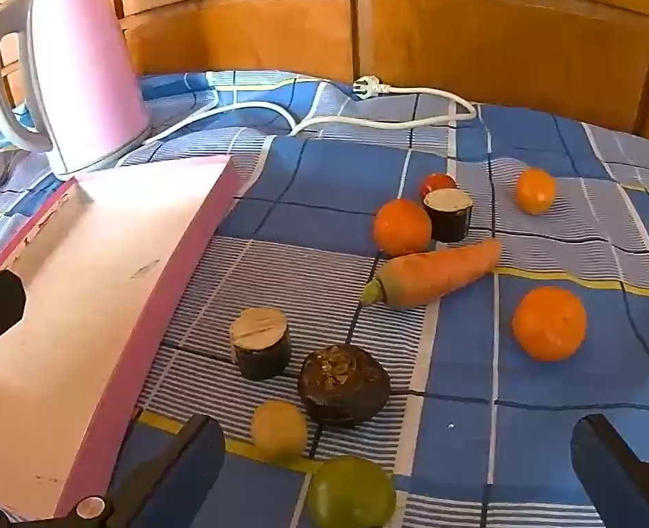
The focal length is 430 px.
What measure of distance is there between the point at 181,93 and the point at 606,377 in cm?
60.9

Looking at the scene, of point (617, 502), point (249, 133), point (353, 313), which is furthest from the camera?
point (249, 133)

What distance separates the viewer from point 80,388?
0.207 m

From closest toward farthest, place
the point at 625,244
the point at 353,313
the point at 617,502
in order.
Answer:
the point at 617,502 < the point at 353,313 < the point at 625,244

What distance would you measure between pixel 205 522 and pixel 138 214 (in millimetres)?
263

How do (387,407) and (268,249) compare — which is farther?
(268,249)

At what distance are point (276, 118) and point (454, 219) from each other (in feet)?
0.958

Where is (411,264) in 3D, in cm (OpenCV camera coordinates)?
(4.7, 0.0, 22.8)

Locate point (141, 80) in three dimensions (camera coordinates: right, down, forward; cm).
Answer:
(-28.9, -27.9, 56.8)

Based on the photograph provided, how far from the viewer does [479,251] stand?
250 mm

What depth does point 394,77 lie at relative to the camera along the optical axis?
507mm

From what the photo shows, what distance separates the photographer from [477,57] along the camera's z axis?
0.456 metres

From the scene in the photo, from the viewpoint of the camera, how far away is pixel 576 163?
360 mm

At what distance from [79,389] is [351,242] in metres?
0.200

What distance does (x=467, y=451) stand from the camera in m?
0.163

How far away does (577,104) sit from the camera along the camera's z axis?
44.9cm

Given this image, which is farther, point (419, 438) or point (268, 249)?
point (268, 249)

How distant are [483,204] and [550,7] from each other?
0.302 m

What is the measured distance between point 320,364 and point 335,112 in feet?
1.147

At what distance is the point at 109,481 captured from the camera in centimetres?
16.5

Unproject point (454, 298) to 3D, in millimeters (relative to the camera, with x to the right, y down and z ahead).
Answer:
(76, 20, 242)

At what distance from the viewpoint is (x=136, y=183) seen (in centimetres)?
36.2
